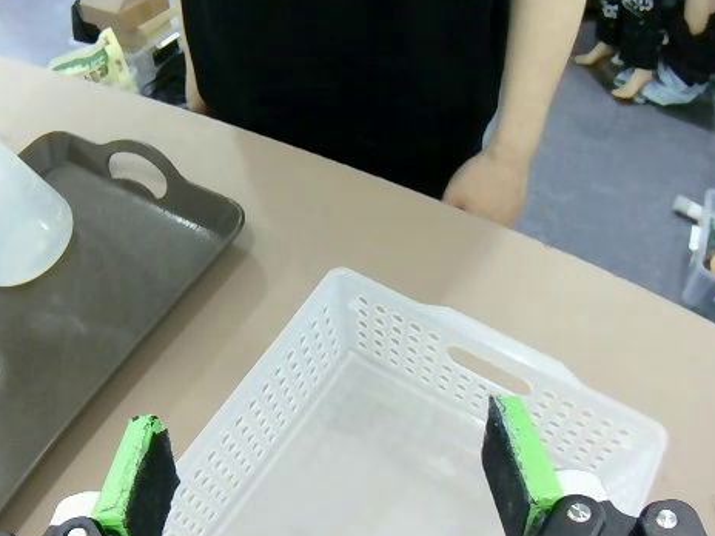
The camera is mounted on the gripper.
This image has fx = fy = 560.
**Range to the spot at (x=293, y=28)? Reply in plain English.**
The depth is 18.6 inches.

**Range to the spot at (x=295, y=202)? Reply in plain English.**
The depth is 18.5 inches.

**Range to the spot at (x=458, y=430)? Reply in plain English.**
The depth is 13.5 inches.

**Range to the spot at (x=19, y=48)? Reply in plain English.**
The depth is 98.4 inches.

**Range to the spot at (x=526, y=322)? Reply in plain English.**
The depth is 15.4 inches.

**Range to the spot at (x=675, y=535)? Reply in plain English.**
The depth is 3.0 inches.

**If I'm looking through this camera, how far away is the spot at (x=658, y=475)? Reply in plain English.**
Approximately 12.4 inches.

